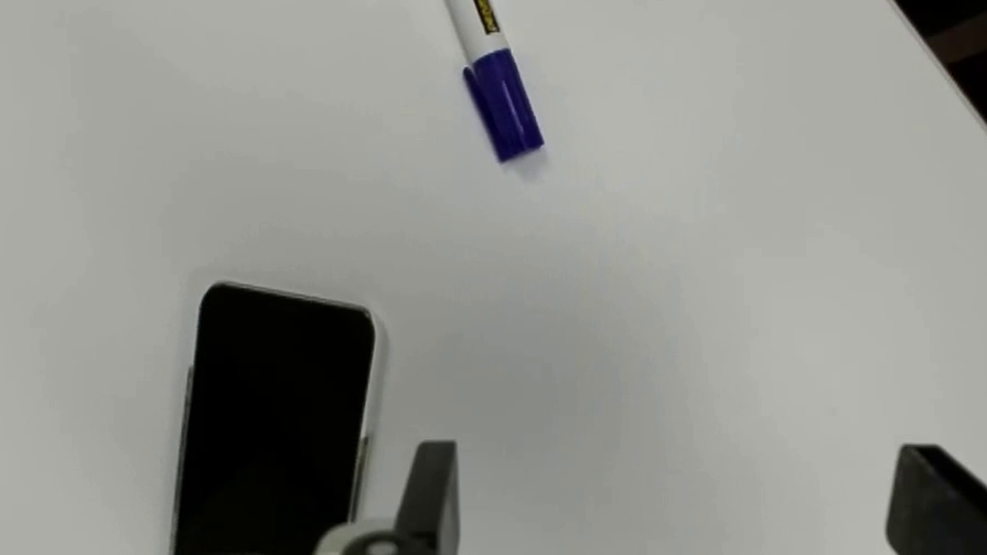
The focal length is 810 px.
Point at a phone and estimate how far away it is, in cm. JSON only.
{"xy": [281, 386], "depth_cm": 33.2}
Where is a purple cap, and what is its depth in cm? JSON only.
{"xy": [492, 77], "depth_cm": 30.3}
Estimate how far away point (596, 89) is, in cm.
31.8
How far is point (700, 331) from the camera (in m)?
0.336
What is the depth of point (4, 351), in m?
0.336
